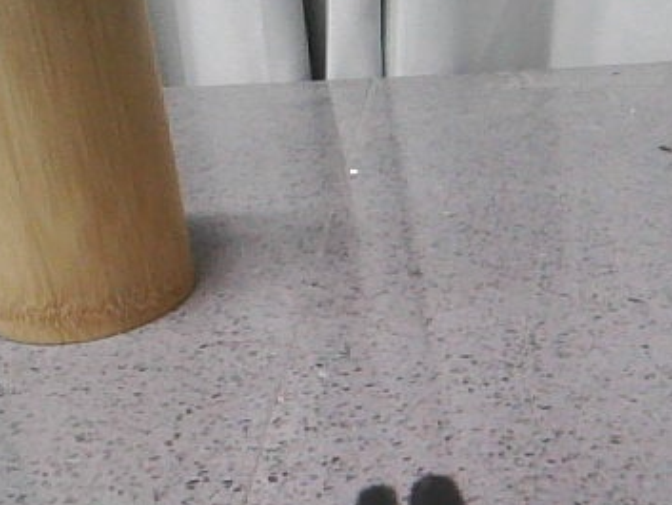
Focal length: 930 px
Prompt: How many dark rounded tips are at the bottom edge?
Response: Two.

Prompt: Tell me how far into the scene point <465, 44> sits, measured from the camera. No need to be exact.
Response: 67 cm

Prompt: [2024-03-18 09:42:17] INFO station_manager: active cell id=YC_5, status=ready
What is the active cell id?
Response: YC_5

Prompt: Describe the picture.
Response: A tan wooden cylinder, likely bamboo, stands on a speckled grey surface in front of pale curtains, with two dark rounded tips at the bottom edge.

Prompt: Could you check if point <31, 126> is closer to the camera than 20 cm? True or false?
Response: False

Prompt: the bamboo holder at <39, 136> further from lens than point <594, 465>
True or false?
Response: True

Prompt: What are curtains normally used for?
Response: They are normally used to cover a window or opening, blocking light and giving privacy.

